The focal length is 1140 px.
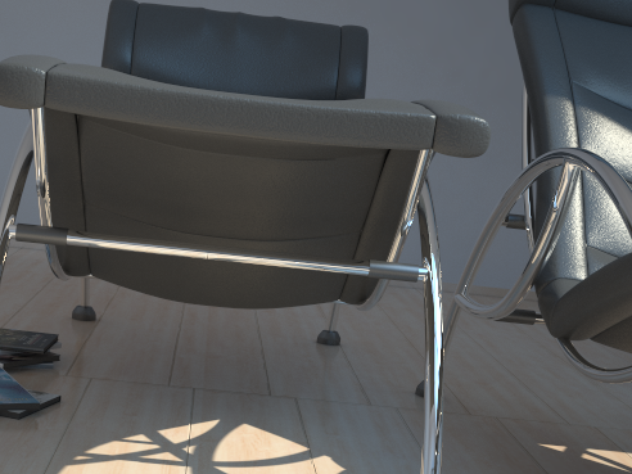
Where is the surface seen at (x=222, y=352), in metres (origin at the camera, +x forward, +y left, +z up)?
(3.22, 0.27, -0.33)

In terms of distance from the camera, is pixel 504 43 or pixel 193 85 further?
pixel 504 43

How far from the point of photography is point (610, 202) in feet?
7.67

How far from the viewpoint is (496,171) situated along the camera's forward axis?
16.7 ft

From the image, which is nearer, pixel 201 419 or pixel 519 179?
pixel 519 179

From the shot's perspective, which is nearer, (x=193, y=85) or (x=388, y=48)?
(x=193, y=85)

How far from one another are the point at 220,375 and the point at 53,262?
85 cm

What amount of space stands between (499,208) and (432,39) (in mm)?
2708

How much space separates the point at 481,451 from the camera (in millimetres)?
2483

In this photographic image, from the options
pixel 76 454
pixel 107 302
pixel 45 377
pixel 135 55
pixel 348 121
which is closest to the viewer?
pixel 348 121

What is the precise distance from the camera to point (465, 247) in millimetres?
5125

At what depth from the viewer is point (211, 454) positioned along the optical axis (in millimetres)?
2221

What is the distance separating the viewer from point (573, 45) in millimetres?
2560

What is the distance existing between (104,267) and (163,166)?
16.9 inches

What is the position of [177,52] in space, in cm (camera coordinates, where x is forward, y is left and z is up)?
(313, 38, 50)

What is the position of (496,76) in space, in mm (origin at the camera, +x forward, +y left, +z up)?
(5061, -783, 694)

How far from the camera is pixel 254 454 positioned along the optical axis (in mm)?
2258

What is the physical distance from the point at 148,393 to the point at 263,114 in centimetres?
138

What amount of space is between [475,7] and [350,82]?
205 cm

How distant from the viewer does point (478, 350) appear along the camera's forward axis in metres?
3.75

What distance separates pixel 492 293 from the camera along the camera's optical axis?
16.9 feet

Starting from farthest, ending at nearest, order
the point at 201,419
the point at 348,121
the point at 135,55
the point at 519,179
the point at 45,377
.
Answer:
the point at 135,55
the point at 45,377
the point at 201,419
the point at 519,179
the point at 348,121

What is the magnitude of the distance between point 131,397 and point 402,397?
728mm
